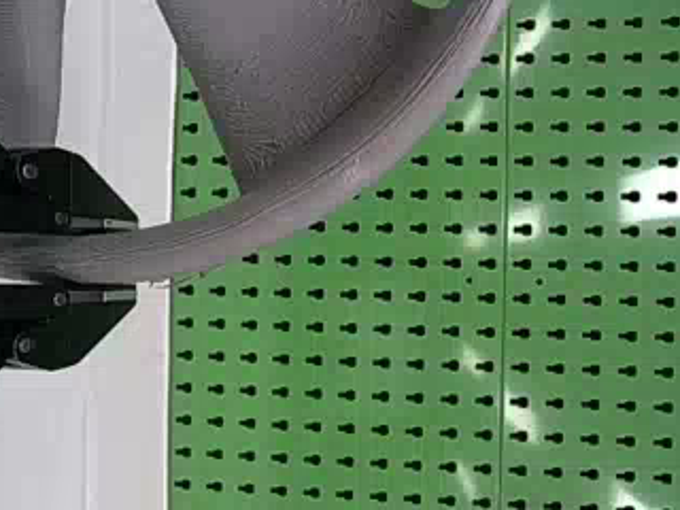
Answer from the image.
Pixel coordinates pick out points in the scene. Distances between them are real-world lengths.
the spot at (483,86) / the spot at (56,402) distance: 68.1 cm
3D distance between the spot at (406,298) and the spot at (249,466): 34.5 cm
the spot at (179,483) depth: 68.6 cm
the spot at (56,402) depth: 46.4 cm
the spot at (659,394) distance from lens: 65.6 cm
